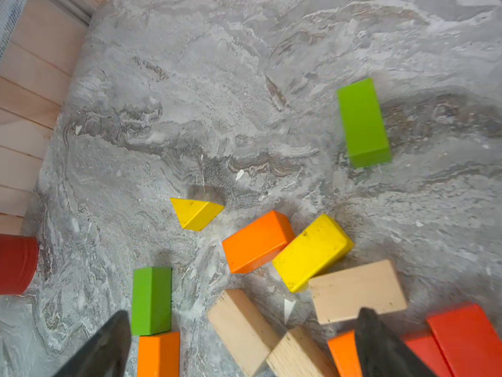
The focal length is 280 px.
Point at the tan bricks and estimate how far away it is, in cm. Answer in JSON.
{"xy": [241, 331], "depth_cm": 23.1}
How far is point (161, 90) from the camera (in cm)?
43.0
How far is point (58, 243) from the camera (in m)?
0.455
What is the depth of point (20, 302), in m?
0.464
